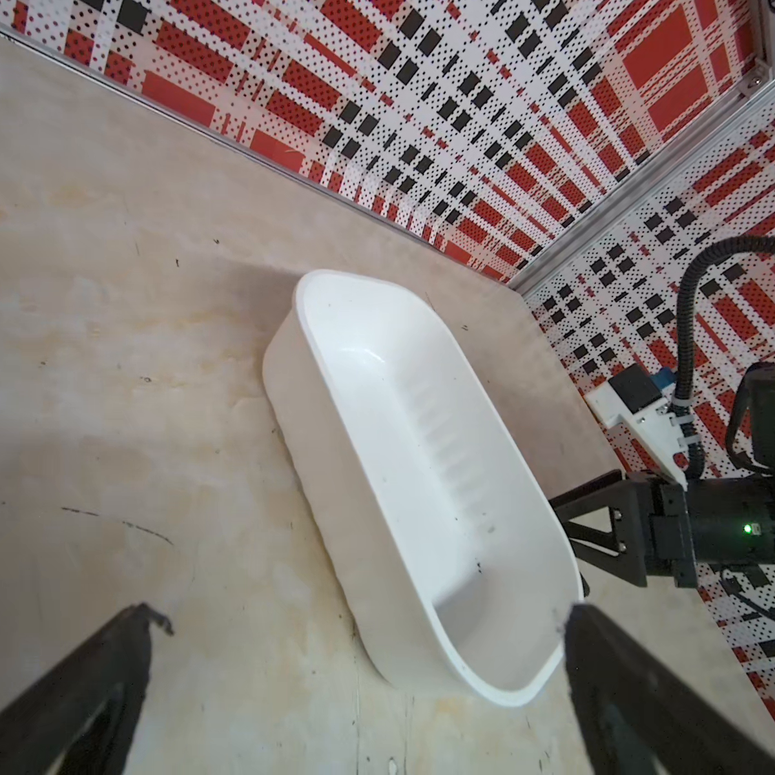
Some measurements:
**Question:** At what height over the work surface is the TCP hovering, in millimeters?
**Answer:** approximately 115 millimetres

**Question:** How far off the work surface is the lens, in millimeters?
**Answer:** approximately 197 millimetres

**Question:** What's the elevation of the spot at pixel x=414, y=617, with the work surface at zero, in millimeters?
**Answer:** approximately 53 millimetres

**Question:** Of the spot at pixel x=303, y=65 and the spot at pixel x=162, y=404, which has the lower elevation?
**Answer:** the spot at pixel x=162, y=404

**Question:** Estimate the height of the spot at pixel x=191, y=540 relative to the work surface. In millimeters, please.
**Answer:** approximately 0 millimetres

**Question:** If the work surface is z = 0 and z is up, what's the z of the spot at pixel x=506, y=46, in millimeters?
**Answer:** approximately 214 millimetres

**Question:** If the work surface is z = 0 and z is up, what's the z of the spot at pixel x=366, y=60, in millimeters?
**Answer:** approximately 115 millimetres

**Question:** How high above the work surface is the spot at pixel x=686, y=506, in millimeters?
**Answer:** approximately 128 millimetres

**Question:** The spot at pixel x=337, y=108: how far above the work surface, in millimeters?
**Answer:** approximately 62 millimetres

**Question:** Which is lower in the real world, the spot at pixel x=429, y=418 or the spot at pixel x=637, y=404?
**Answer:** the spot at pixel x=429, y=418

